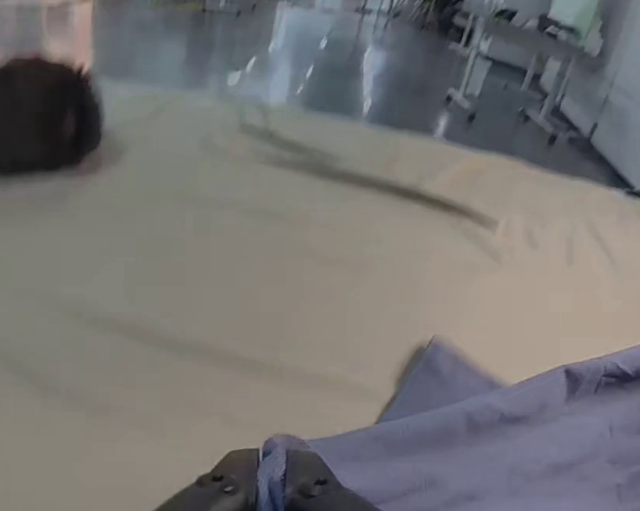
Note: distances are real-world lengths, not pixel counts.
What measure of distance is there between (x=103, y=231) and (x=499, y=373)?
1.537 feet

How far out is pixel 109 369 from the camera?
338 mm

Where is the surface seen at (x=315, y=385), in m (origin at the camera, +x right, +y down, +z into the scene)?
(-0.003, 0.113, 0.375)

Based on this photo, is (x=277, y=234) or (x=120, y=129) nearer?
(x=277, y=234)

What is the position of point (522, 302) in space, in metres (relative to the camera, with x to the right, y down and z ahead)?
(0.261, 0.060, 0.535)

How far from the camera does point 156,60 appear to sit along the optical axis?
2.90 meters

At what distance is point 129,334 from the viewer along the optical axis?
37.4cm

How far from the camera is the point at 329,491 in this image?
0.08 metres

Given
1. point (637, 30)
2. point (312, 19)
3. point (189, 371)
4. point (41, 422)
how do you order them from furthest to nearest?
1. point (312, 19)
2. point (637, 30)
3. point (189, 371)
4. point (41, 422)

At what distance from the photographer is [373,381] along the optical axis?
392 millimetres

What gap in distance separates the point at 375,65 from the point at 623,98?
211.0cm

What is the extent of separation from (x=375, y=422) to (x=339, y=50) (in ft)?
13.62

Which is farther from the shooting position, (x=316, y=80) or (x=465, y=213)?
(x=316, y=80)

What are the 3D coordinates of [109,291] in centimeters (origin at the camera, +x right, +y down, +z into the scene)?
(-20.9, 3.6, 40.8)

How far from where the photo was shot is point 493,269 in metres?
0.58

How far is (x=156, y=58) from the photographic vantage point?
292.7 centimetres

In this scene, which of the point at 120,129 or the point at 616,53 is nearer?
the point at 120,129

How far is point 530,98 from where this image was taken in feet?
13.39

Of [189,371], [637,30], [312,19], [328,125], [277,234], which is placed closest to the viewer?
[189,371]

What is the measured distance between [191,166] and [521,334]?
50.9 cm

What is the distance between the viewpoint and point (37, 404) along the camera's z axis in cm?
29.4

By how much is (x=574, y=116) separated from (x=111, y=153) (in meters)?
4.14

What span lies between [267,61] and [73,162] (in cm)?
296.2
